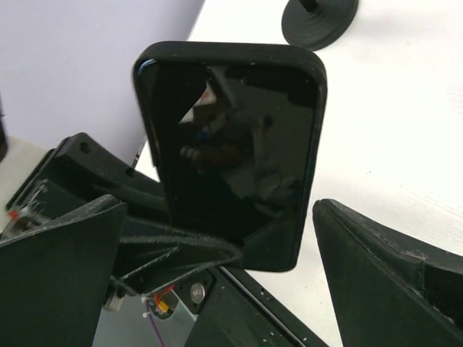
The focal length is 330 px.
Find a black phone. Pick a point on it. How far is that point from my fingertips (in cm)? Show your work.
Where the fingertips would meet: at (218, 202), depth ≈ 14.9 cm
Black phone: at (231, 96), depth ≈ 12.4 cm
Forward = object depth - fingertip depth = 12.4 - 14.9 = -2.5 cm
Right of the fingertips ≈ 0.6 cm
Down from the fingertips ≈ -4.3 cm
Distance = sqrt(forward^2 + right^2 + down^2) = sqrt((-2.5)^2 + 0.6^2 + (-4.3)^2) = 5.0 cm
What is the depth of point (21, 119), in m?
0.60
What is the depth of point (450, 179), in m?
0.32
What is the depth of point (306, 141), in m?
0.13
